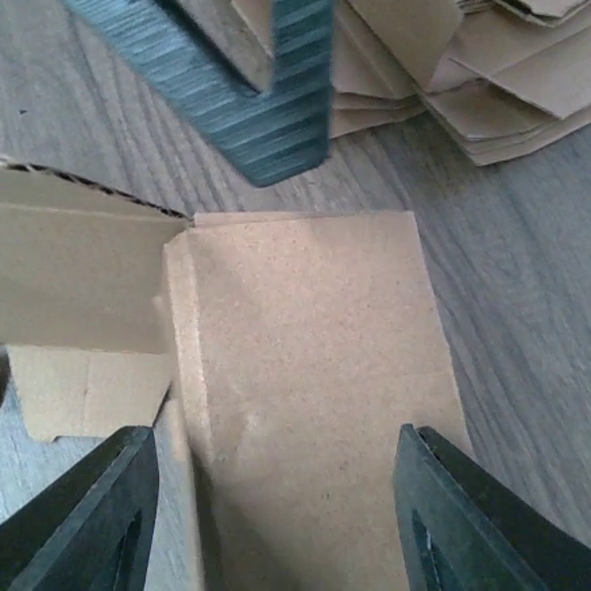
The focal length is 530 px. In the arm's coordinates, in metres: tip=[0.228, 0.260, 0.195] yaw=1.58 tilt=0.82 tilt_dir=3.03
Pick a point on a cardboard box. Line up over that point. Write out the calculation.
Cardboard box: pixel (286, 449)
Spot straight below the gripper: (270, 458)
Error right in the picture ≈ 0.003 m
Error up in the picture ≈ 0.002 m
Picture right, in the arm's axes = (cos(yaw), sin(yaw)) = (cos(1.58), sin(1.58)) = (-0.009, 1.000)
Picture up, in the arm's axes = (-sin(yaw), cos(yaw)) = (-1.000, -0.009)
Move = error right * picture right + error up * picture up = 0.003 * (-0.009, 1.000) + 0.002 * (-1.000, -0.009) = (-0.002, 0.003) m
Target = tip + move = (0.228, 0.260) + (-0.002, 0.003) = (0.226, 0.263) m
Length of the move = sqrt((-0.002)^2 + 0.003^2) = 0.004 m
Lined up already (within 0.02 m)? 0.004 < 0.02, so yes
